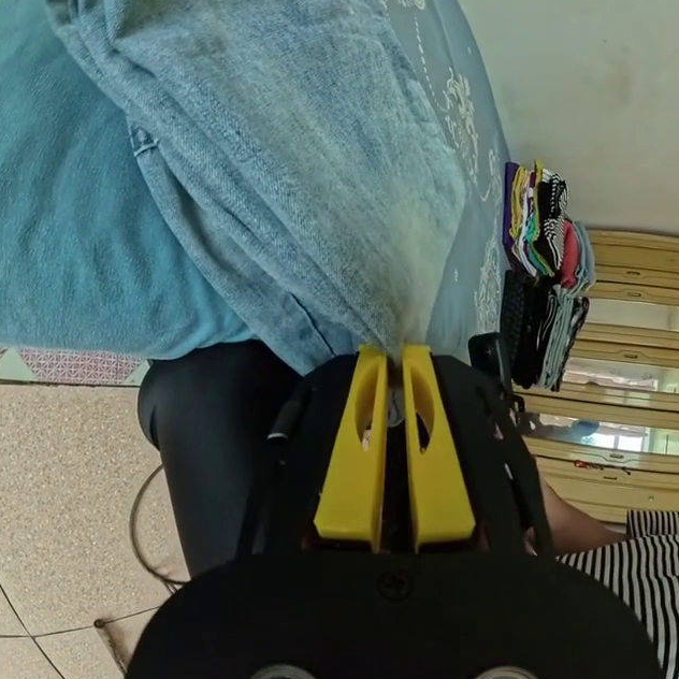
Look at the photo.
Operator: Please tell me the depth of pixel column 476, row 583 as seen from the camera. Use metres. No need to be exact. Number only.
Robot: 0.04
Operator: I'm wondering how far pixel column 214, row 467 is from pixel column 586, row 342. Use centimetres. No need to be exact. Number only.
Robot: 199
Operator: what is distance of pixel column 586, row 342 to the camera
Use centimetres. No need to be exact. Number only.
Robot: 142
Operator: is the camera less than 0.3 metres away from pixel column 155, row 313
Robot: Yep.
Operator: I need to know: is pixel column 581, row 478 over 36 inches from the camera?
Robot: Yep.
